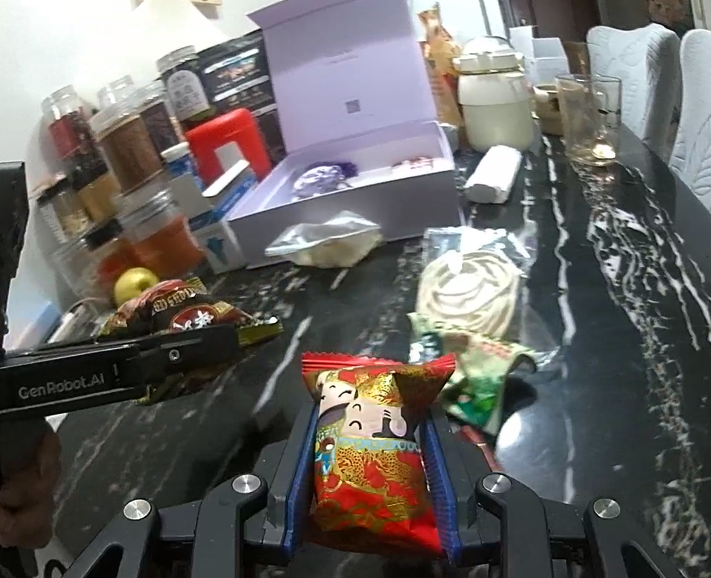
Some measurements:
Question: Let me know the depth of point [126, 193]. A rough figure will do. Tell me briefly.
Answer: Depth: 35 centimeters.

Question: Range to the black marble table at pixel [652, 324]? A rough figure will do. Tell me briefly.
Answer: Maybe 18 centimeters.

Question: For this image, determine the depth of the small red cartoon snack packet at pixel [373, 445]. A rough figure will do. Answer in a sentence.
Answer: I'd estimate 9 centimeters.

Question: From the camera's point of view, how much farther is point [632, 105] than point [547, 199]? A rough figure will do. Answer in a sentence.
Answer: It's 16 centimeters deeper.

